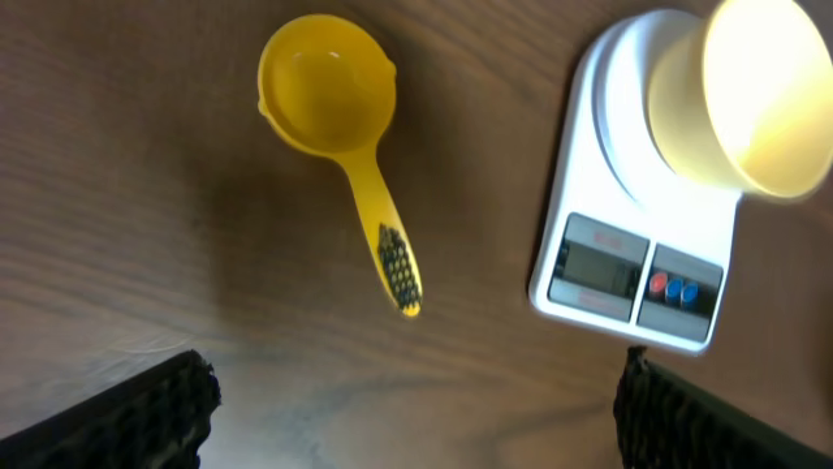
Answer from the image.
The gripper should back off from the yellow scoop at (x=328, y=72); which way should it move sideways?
Right
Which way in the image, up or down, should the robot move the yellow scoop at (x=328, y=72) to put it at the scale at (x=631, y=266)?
Down
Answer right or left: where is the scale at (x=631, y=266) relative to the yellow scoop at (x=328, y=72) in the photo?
Right
